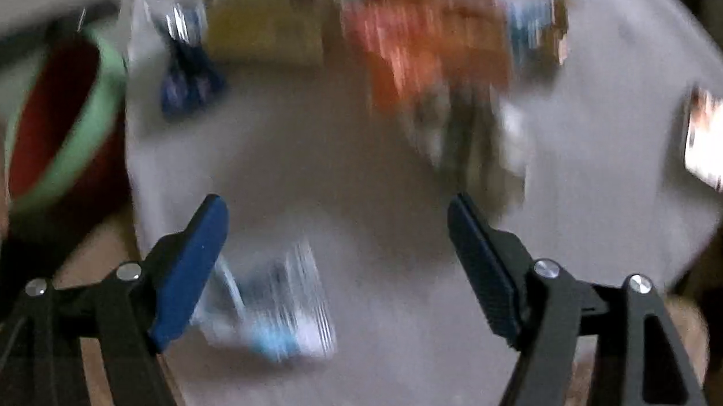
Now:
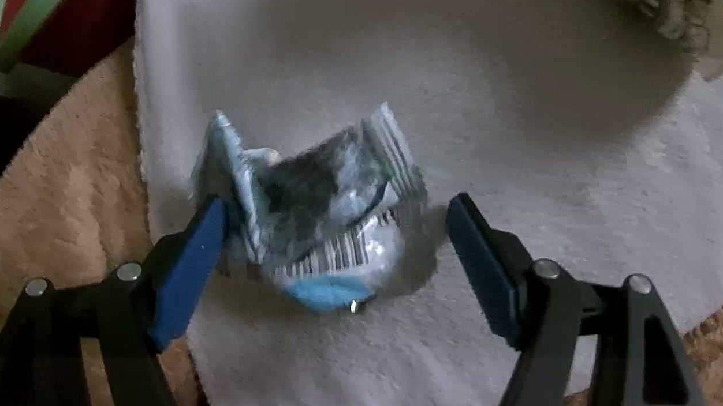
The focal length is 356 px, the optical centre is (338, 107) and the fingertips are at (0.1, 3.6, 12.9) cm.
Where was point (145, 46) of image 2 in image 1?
[141, 218]
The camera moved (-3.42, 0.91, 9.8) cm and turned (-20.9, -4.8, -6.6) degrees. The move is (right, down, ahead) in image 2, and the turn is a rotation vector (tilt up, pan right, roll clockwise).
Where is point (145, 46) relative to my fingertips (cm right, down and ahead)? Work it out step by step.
Match in image 1: (141, 218)
Lens distortion: too large to triangulate
Estimated depth ≈ 17.2 cm
Right of the camera ≈ -10.6 cm
Down from the camera ≈ -3.3 cm
From the fingertips = (right, down, depth) - fingertips = (-10.6, -3.3, 17.2) - (0.1, 3.6, 12.9) = (-10.7, -6.9, 4.3) cm
Between the fingers? no
